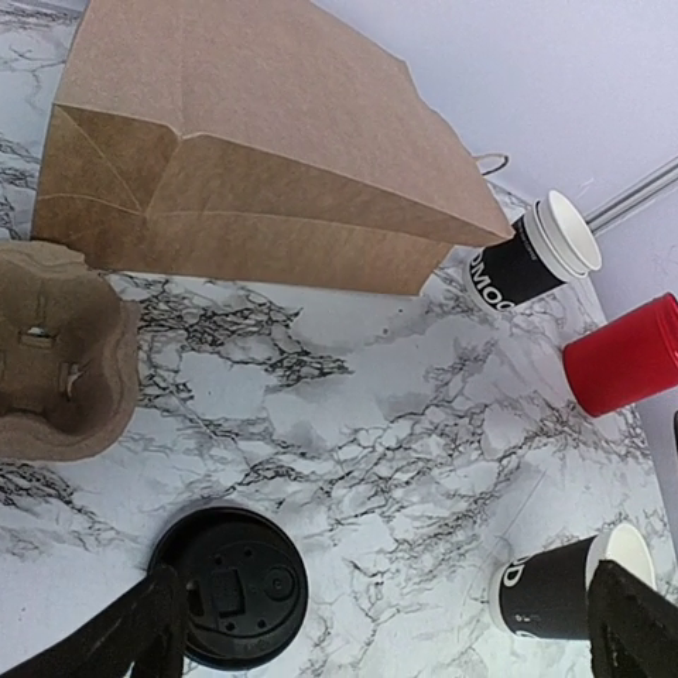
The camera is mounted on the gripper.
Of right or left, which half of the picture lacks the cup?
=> left
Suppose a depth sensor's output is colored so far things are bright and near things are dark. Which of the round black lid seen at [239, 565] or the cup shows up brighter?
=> the cup
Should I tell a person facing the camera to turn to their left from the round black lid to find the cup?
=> yes
